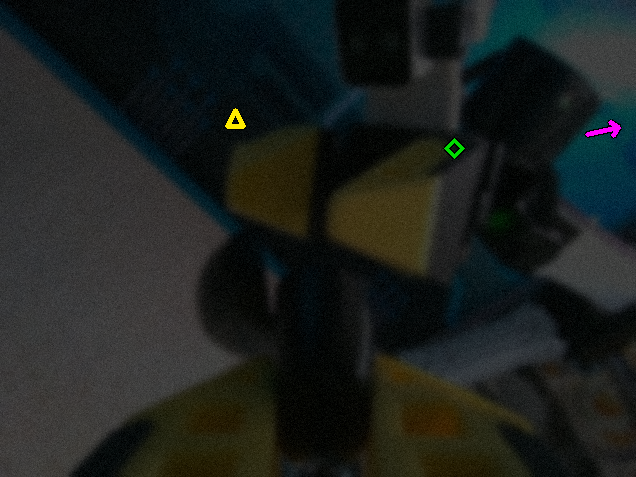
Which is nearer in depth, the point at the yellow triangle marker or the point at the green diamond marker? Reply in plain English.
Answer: Going with the point at the green diamond marker.
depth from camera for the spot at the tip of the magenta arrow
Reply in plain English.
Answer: About 63.8 cm from the camera.
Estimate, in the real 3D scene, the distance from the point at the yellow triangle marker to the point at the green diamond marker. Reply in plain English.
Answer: Close to 57.3 cm.
